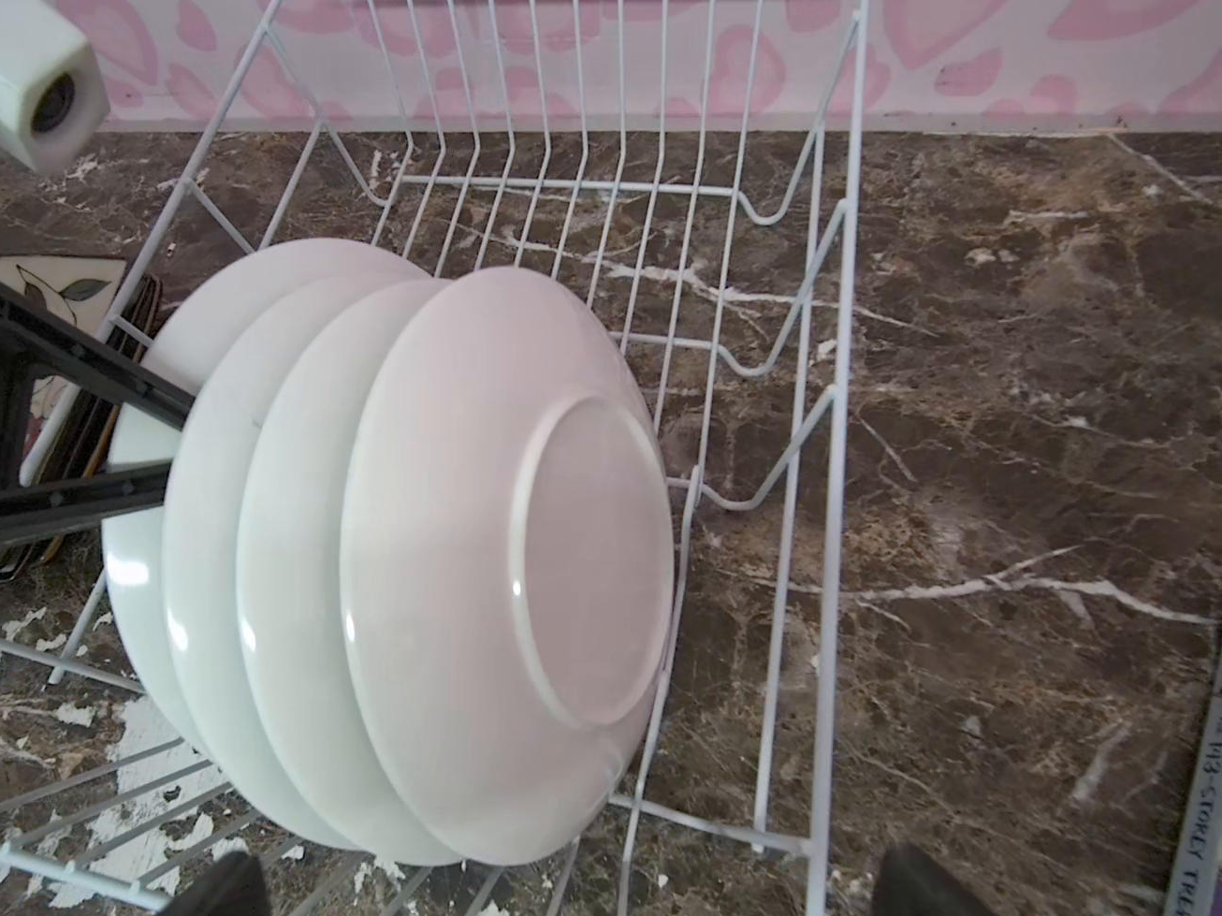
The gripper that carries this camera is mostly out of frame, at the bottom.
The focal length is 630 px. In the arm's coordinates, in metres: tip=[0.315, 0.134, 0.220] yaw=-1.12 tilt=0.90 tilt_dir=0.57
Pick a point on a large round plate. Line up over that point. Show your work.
Large round plate: at (505, 510)
Spot straight below the gripper: (628, 845)
Gap right in the picture ~ -0.023 m
Gap up in the picture ~ 0.086 m
Picture right, in the arm's axes = (cos(yaw), sin(yaw)) = (cos(-1.12), sin(-1.12)) = (0.436, -0.900)
Picture up, in the arm's axes = (-sin(yaw), cos(yaw)) = (0.900, 0.436)
Move = gap right * picture right + gap up * picture up = -0.023 * (0.436, -0.900) + 0.086 * (0.900, 0.436) = (0.067, 0.058) m
Target = tip + move = (0.315, 0.134) + (0.067, 0.058) = (0.382, 0.192) m
Length of the move = sqrt(0.067**2 + 0.058**2) = 0.089 m
Already lined up (within 0.02 m)? 0.089 >= 0.02, so no
